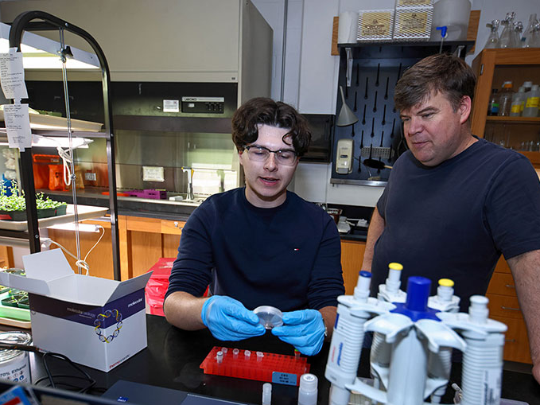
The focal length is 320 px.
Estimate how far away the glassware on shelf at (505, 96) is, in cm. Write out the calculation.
Endpoints: (507, 80), (504, 116)
Actual size ~ 26.7 cm
Size in the image = sqrt((507 - 504)**2 + (116 - 80)**2) = 36 px
Distance = focal length * actual size / size in the image = 320 * 26.7 / 36 = 237.3 cm
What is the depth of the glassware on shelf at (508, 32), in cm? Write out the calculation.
Endpoints: (507, 13), (507, 48)
Actual size ~ 25.7 cm
Size in the image = 48 - 13 = 35 px
Distance = focal length * actual size / size in the image = 320 * 25.7 / 35 = 235.0 cm
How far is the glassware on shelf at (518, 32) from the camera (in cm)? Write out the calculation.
Endpoints: (519, 21), (517, 47)
Actual size ~ 19.6 cm
Size in the image = sqrt((519 - 517)**2 + (47 - 21)**2) = 26 px
Distance = focal length * actual size / size in the image = 320 * 19.6 / 26 = 241.2 cm
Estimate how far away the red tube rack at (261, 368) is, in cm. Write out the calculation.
Endpoints: (202, 360), (309, 372)
Actual size ~ 26.4 cm
Size in the image = sqrt((309 - 202)**2 + (372 - 360)**2) = 108 px
Distance = focal length * actual size / size in the image = 320 * 26.4 / 108 = 78.2 cm
